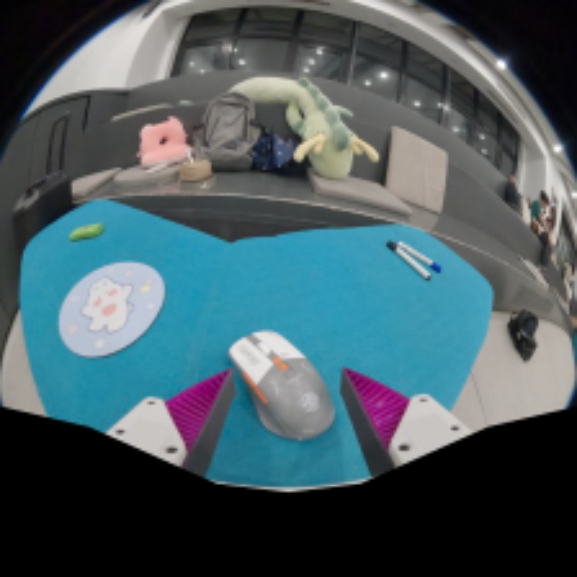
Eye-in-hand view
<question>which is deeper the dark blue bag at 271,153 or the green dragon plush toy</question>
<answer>Farther: the dark blue bag</answer>
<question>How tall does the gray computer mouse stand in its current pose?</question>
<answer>It stands 4.0 centimetres high.</answer>
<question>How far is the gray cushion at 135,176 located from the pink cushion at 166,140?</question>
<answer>Roughly 35.0 centimetres in a straight line.</answer>
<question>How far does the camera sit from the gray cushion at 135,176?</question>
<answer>About 73.0 centimetres from the camera.</answer>
